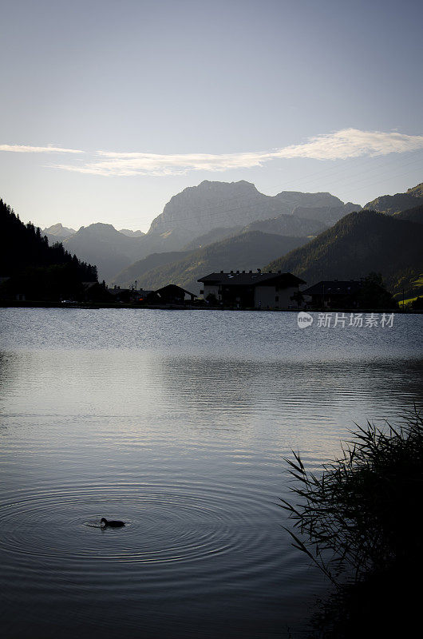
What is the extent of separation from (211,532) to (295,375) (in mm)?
24081

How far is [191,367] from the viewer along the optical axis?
38.4 m

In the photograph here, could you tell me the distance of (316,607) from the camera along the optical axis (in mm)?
8203

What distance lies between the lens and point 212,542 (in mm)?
10359

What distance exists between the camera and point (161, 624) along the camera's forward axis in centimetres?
774

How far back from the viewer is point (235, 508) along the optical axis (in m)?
12.1

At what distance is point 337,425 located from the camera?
20.0 meters

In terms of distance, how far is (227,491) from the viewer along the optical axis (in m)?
13.1

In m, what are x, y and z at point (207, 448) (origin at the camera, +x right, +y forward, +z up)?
(-0.11, 16.92, -3.22)

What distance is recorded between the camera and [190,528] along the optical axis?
433 inches

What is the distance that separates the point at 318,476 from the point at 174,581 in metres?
5.60

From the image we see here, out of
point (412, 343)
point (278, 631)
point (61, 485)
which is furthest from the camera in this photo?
point (412, 343)

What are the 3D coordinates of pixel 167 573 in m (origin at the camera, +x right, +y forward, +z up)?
(-0.60, 9.12, -3.41)

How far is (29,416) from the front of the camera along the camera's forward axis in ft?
68.8

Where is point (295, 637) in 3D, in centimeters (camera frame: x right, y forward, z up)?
(93, 744, -349)

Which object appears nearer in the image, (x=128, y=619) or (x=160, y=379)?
(x=128, y=619)

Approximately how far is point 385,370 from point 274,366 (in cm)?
631

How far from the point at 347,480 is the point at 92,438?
10.2 m

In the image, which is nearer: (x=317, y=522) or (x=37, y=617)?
(x=37, y=617)

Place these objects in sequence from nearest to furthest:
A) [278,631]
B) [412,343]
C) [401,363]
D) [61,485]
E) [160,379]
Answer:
[278,631], [61,485], [160,379], [401,363], [412,343]

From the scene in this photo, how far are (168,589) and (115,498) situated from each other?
163 inches

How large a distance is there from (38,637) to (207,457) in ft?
28.8

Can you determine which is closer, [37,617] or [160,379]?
[37,617]
